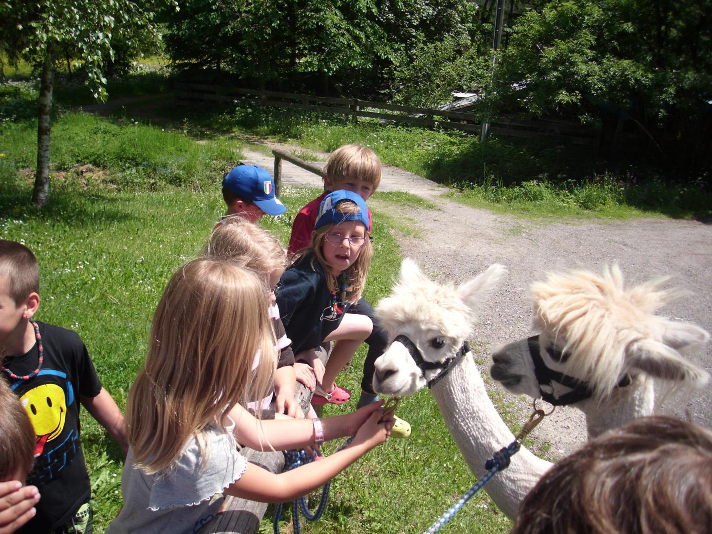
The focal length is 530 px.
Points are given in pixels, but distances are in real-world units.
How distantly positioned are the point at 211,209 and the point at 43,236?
2.71 metres

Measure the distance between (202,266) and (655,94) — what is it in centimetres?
1298

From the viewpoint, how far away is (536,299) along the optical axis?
2037mm

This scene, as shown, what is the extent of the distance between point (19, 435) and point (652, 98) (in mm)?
13582

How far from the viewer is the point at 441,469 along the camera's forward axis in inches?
127

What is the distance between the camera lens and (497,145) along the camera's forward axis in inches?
651

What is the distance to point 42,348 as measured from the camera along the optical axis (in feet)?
6.18

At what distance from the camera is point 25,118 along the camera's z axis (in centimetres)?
1616

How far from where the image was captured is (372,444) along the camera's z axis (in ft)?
6.11

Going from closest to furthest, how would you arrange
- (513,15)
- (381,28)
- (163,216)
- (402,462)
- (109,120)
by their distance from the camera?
(402,462)
(163,216)
(109,120)
(381,28)
(513,15)

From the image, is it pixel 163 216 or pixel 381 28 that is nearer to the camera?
pixel 163 216

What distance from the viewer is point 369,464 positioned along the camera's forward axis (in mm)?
3172

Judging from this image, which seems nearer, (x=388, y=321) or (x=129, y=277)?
(x=388, y=321)

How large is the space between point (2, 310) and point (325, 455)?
199 centimetres

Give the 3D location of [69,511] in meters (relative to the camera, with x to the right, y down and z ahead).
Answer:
(-1.04, 0.89, 1.91)

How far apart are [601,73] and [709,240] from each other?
15.0ft

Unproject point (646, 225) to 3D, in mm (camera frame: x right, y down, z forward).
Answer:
(6083, -861, 11000)

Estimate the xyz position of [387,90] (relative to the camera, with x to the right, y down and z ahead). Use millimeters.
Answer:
(1403, -7961, 23672)

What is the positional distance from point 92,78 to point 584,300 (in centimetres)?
677

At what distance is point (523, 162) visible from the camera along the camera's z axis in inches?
604

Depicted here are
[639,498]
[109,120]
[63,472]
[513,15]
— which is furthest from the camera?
[513,15]

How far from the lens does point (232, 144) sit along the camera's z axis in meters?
15.2

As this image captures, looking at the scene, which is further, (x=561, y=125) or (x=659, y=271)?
(x=561, y=125)
